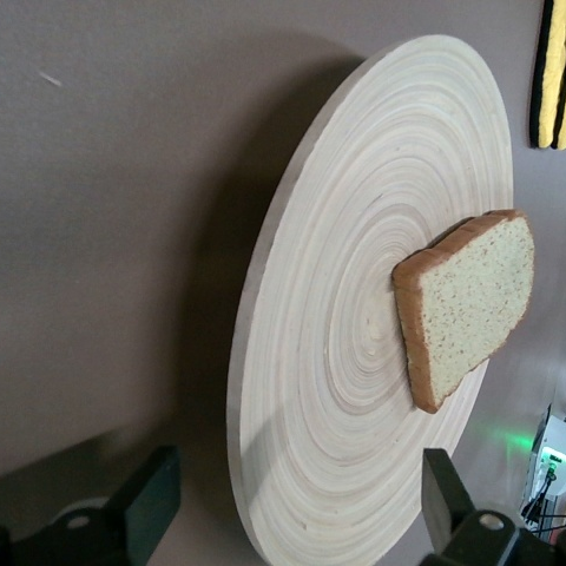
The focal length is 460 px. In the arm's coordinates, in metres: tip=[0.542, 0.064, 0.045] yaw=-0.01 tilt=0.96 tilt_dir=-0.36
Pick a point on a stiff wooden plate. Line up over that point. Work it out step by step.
Stiff wooden plate: at (403, 156)
Spot straight below the gripper: (261, 439)
Error right in the picture: about 0.127 m
Error up in the picture: about 0.094 m
Picture right, in the arm's axes = (cos(yaw), sin(yaw)) = (cos(-0.01), sin(-0.01)) = (1.000, -0.010)
Picture up, in the arm's axes = (-sin(yaw), cos(yaw)) = (0.010, 1.000)
Move = error right * picture right + error up * picture up = 0.127 * (1.000, -0.010) + 0.094 * (0.010, 1.000) = (0.128, 0.093) m
Goal = tip + move = (0.542, 0.064) + (0.128, 0.093) = (0.670, 0.157) m
Distance to move = sqrt(0.128^2 + 0.093^2) = 0.158 m
Already lined up (within 0.02 m)? 0.158 >= 0.02, so no
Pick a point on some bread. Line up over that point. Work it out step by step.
Bread: at (464, 288)
Spot straight below the gripper: (261, 439)
Error right in the picture: about 0.189 m
Error up in the picture: about 0.002 m
Picture right, in the arm's axes = (cos(yaw), sin(yaw)) = (cos(-0.01), sin(-0.01)) = (1.000, -0.010)
Picture up, in the arm's axes = (-sin(yaw), cos(yaw)) = (0.010, 1.000)
Move = error right * picture right + error up * picture up = 0.189 * (1.000, -0.010) + 0.002 * (0.010, 1.000) = (0.189, 0.000) m
Goal = tip + move = (0.542, 0.064) + (0.189, 0.000) = (0.731, 0.064) m
Distance to move = sqrt(0.189^2 + 0.000^2) = 0.189 m
Already lined up (within 0.02 m)? 0.189 >= 0.02, so no
